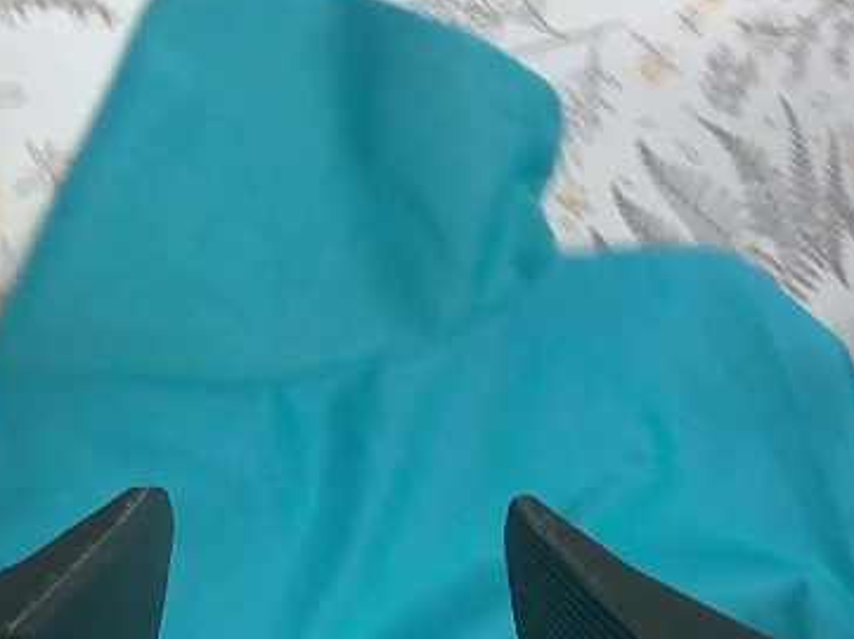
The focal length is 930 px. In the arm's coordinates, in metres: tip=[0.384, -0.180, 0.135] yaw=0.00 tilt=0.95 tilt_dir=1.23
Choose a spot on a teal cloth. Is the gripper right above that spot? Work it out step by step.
Teal cloth: at (296, 308)
Where the gripper would land: (158, 464)
Gap right in the picture ~ 0.039 m
Gap up in the picture ~ 0.043 m
Picture right, in the arm's axes = (cos(yaw), sin(yaw)) = (cos(0.00), sin(0.00)) = (1.000, 0.000)
Picture up, in the arm's axes = (-sin(yaw), cos(yaw)) = (0.000, 1.000)
Move = gap right * picture right + gap up * picture up = 0.039 * (1.000, 0.000) + 0.043 * (0.000, 1.000) = (0.039, 0.043) m
Target = tip + move = (0.384, -0.180) + (0.039, 0.043) = (0.423, -0.137) m
Distance to move = sqrt(0.039**2 + 0.043**2) = 0.058 m
Lined up (within 0.02 m)? 0.058 >= 0.02, so no
